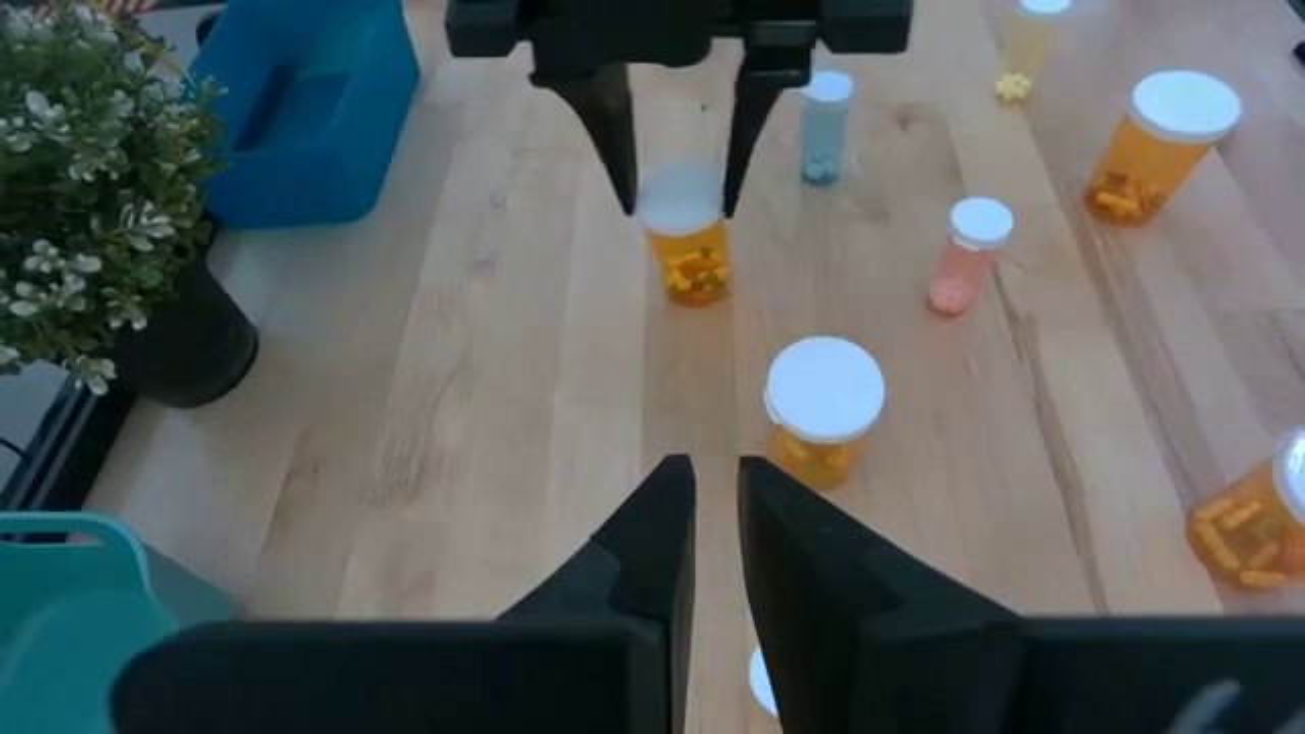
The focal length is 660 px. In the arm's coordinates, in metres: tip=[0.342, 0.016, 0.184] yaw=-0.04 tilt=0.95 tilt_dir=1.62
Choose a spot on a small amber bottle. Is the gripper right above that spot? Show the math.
Small amber bottle: at (1248, 527)
Where the gripper would land: (740, 683)
Gap right in the image ≈ 0.192 m
Gap up in the image ≈ 0.044 m
Image right, in the arm's axes = (cos(yaw), sin(yaw)) = (cos(-0.04), sin(-0.04)) = (0.999, -0.040)
Image up, in the arm's axes = (-sin(yaw), cos(yaw)) = (0.040, 0.999)
Move = gap right × image right + gap up × image up = 0.192 × (0.999, -0.040) + 0.044 × (0.040, 0.999) = (0.194, 0.036) m
Target = tip + move = (0.342, 0.016) + (0.194, 0.036) = (0.536, 0.052) m
Length of the move = √(0.194² + 0.036²) = 0.197 m
Lined up (within 0.02 m)? 0.197 ≥ 0.02, so no
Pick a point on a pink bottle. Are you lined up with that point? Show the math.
Pink bottle: at (981, 215)
Where the gripper would land: (740, 683)
Gap right in the image ≈ 0.122 m
Gap up in the image ≈ 0.179 m
Image right, in the arm's axes = (cos(yaw), sin(yaw)) = (cos(-0.04), sin(-0.04)) = (0.999, -0.040)
Image up, in the arm's axes = (-sin(yaw), cos(yaw)) = (0.040, 0.999)
Move = gap right × image right + gap up × image up = 0.122 × (0.999, -0.040) + 0.179 × (0.040, 0.999) = (0.129, 0.174) m
Target = tip + move = (0.342, 0.016) + (0.129, 0.174) = (0.471, 0.190) m
Length of the move = √(0.129² + 0.174²) = 0.217 m
Lined up (within 0.02 m)? 0.217 ≥ 0.02, so no
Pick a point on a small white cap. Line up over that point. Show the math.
Small white cap: at (826, 394)
Where the gripper would land: (740, 683)
Gap right in the image ≈ 0.040 m
Gap up in the image ≈ 0.090 m
Image right, in the arm's axes = (cos(yaw), sin(yaw)) = (cos(-0.04), sin(-0.04)) = (0.999, -0.040)
Image up, in the arm's axes = (-sin(yaw), cos(yaw)) = (0.040, 0.999)
Move = gap right × image right + gap up × image up = 0.040 × (0.999, -0.040) + 0.090 × (0.040, 0.999) = (0.044, 0.088) m
Target = tip + move = (0.342, 0.016) + (0.044, 0.088) = (0.386, 0.104) m
Length of the move = √(0.044² + 0.088²) = 0.098 m
Lined up before the move (within 0.02 m)? 0.098 ≥ 0.02, so no
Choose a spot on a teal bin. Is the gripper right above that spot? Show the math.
Teal bin: at (96, 594)
Where the gripper would land: (740, 683)
Gap right in the image ≈ -0.301 m
Gap up in the image ≈ 0.041 m
Image right, in the arm's axes = (cos(yaw), sin(yaw)) = (cos(-0.04), sin(-0.04)) = (0.999, -0.040)
Image up, in the arm's axes = (-sin(yaw), cos(yaw)) = (0.040, 0.999)
Move = gap right × image right + gap up × image up = -0.301 × (0.999, -0.040) + 0.041 × (0.040, 0.999) = (-0.299, 0.053) m
Target = tip + move = (0.342, 0.016) + (-0.299, 0.053) = (0.043, 0.069) m
Length of the move = √((-0.299)² + 0.053²) = 0.304 m
Lined up (within 0.02 m)? 0.304 ≥ 0.02, so no
